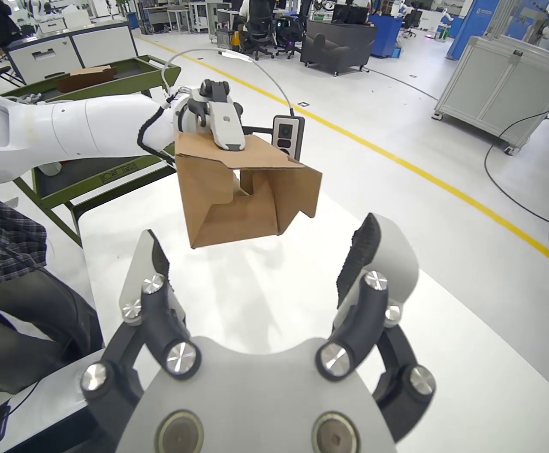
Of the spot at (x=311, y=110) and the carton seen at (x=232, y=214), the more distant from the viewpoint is the spot at (x=311, y=110).
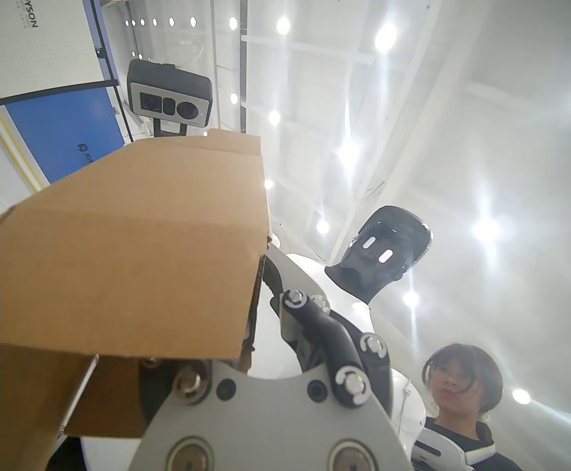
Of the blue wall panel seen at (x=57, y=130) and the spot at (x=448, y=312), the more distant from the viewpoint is the spot at (x=448, y=312).
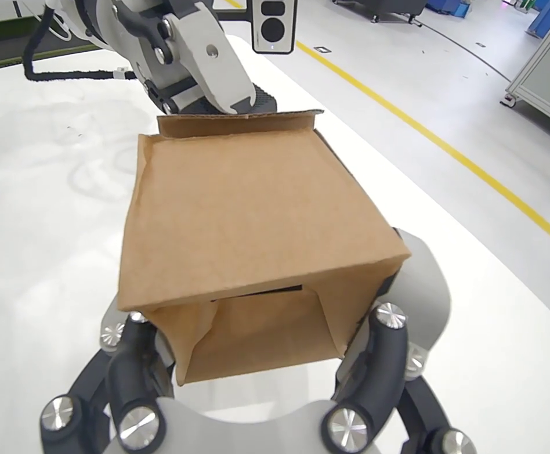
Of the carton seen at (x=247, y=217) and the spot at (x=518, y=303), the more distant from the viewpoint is the spot at (x=518, y=303).
